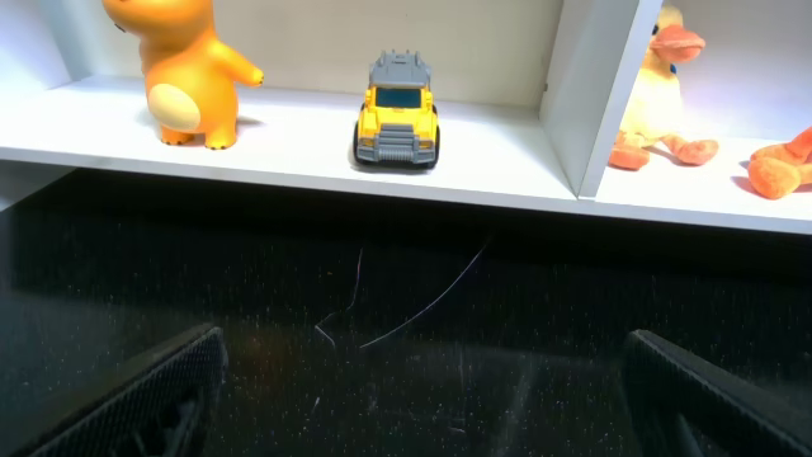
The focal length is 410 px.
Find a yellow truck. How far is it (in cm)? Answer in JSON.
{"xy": [399, 113], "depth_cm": 28.9}
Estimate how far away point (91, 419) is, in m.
0.064
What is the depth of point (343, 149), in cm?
34.1
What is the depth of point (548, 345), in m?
0.297
